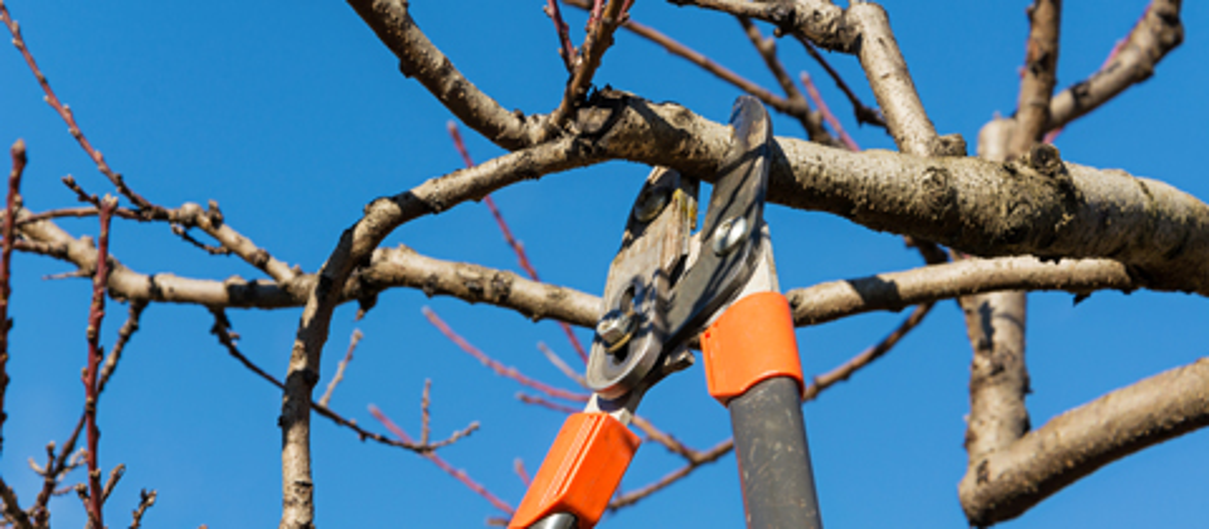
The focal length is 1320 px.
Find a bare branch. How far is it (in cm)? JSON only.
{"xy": [953, 285], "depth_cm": 91.2}
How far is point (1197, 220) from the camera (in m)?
0.821
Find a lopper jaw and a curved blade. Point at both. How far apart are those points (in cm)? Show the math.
Lopper jaw: at (681, 263), depth ≈ 65.5 cm
Curved blade: at (726, 225), depth ≈ 63.3 cm
Offset in the image plane ≈ 2.7 cm
Depth offset = 65.5 - 63.3 = 2.2 cm
Straight-line distance = √(offset in the image plane² + depth offset²) = √(2.7² + 2.2²) = 3.5 cm
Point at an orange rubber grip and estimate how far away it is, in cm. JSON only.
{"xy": [751, 346], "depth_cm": 58.8}
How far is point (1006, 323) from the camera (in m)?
1.166
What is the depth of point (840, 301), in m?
0.913
